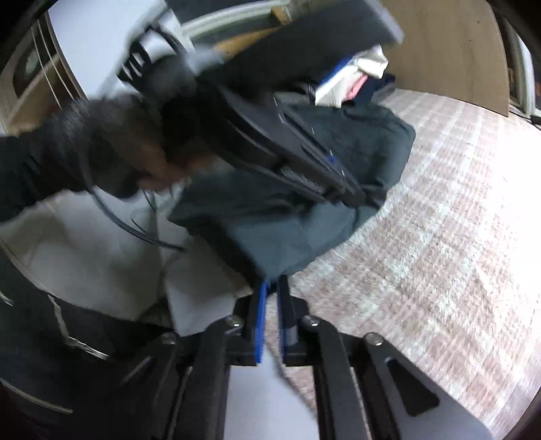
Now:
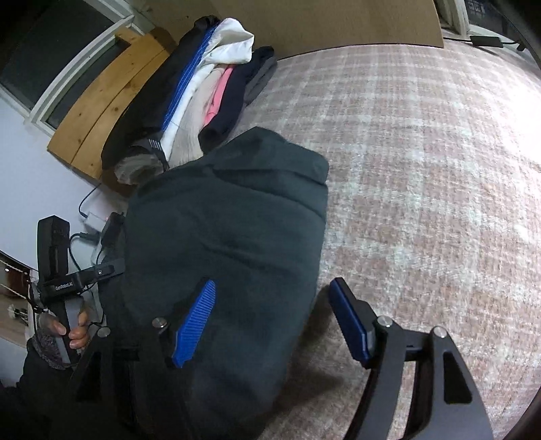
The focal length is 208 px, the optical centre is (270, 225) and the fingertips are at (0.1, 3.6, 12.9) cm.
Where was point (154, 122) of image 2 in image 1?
[315, 77]
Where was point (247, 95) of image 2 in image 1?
[373, 98]
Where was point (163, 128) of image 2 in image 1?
[321, 84]
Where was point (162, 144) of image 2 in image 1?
[316, 92]
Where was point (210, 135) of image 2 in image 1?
[347, 106]
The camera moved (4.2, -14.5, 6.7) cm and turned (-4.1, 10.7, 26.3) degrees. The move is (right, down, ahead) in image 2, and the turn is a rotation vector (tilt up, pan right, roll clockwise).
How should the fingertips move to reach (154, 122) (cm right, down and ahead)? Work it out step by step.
Match in image 1: (315, 77)
Lens distortion: too large to triangulate
Depth ≈ 19.9 cm
Right of the camera ≈ -13.9 cm
Down from the camera ≈ -12.4 cm
Offset = (right, down, depth) − fingertips = (-13.9, -12.4, 19.9) − (0.1, 3.6, 12.9) = (-14.0, -16.0, 7.0) cm
Between the fingers? no
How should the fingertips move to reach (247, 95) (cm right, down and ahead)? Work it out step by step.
Match in image 1: (373, 98)
Lens distortion: too large to triangulate
Depth ≈ 26.1 cm
Right of the camera ≈ -3.4 cm
Down from the camera ≈ -18.9 cm
Offset = (right, down, depth) − fingertips = (-3.4, -18.9, 26.1) − (0.1, 3.6, 12.9) = (-3.5, -22.5, 13.2) cm
Between the fingers? no
